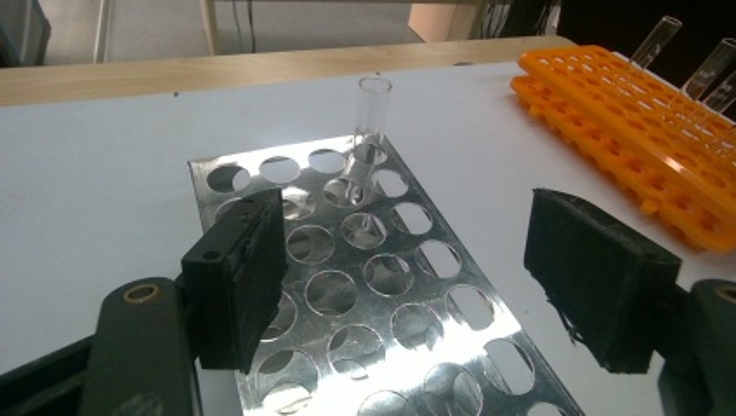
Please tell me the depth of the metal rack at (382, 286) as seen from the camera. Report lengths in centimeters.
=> Depth: 14.3 cm.
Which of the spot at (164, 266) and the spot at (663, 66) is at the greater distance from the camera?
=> The spot at (663, 66) is the farther one.
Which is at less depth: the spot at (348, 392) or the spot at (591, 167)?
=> the spot at (348, 392)
